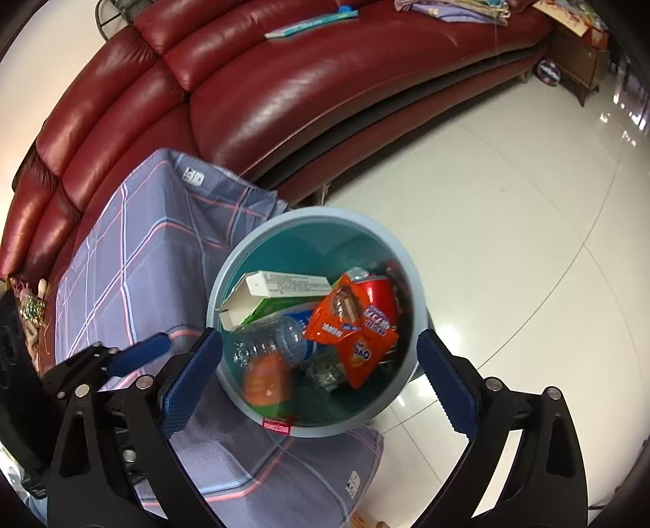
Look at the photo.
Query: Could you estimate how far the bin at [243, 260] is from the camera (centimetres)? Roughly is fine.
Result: It's roughly 29 cm from the lens.
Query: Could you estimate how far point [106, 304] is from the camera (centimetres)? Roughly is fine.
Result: It's roughly 28 cm from the lens.
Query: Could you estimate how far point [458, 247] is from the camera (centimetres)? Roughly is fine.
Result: It's roughly 61 cm from the lens.
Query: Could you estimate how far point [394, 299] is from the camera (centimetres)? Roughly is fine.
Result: It's roughly 26 cm from the lens.
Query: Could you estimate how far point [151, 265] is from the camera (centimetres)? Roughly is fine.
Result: It's roughly 25 cm from the lens.
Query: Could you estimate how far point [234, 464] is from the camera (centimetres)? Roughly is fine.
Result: It's roughly 15 cm from the lens.
